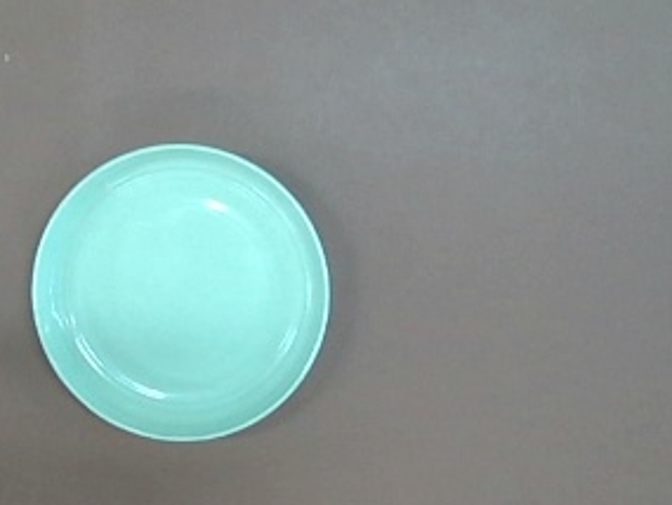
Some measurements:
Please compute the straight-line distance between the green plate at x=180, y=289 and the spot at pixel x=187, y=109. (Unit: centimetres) ~12.0 cm
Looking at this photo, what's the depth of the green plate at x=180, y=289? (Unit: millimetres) ~624 mm
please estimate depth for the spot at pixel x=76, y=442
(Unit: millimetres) ~628 mm
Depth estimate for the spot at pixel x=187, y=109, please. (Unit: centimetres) ~61.9 cm
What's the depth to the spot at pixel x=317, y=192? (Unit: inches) ~24.8 in
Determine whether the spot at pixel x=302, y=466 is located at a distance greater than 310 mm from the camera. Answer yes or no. yes
